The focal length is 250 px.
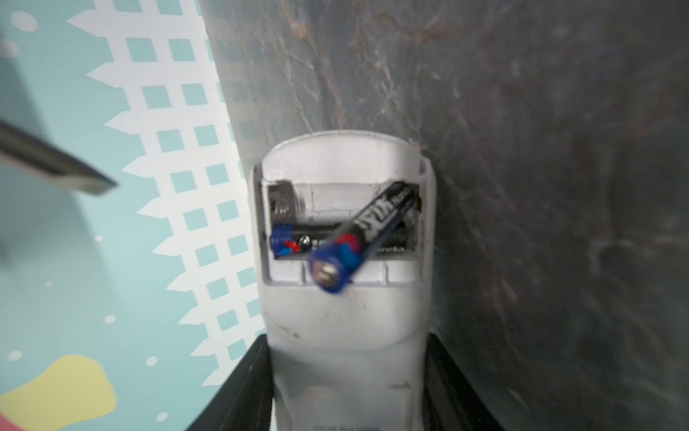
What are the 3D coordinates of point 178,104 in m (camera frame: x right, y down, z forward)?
(-0.257, -0.161, 0.380)

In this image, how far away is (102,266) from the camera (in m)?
0.361

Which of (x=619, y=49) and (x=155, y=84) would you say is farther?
(x=155, y=84)

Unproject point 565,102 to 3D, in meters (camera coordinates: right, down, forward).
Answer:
(0.043, -0.021, 0.046)

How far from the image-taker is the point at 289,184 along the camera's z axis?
76 millimetres

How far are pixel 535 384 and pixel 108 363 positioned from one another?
540 millimetres

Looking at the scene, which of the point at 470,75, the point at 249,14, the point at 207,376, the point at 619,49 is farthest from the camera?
the point at 207,376

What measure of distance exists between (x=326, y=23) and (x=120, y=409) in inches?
22.60

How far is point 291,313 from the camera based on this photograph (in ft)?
0.264

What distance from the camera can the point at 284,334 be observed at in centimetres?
8.3

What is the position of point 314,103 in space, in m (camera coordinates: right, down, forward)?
(-0.016, -0.057, 0.131)

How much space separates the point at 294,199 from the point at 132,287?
1.459ft

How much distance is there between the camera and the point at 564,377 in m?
0.061

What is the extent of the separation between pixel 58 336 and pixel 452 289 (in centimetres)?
52.5

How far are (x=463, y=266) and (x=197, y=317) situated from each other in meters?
0.481

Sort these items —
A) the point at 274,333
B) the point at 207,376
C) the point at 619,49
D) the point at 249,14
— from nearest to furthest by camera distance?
the point at 619,49 → the point at 274,333 → the point at 249,14 → the point at 207,376

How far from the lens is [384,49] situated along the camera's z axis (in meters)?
0.081

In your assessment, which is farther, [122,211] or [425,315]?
[122,211]

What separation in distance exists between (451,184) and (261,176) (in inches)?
2.27

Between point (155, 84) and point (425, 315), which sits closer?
point (425, 315)

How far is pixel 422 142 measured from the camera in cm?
7.8

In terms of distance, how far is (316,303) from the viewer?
79 mm

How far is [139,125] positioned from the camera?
0.361 meters
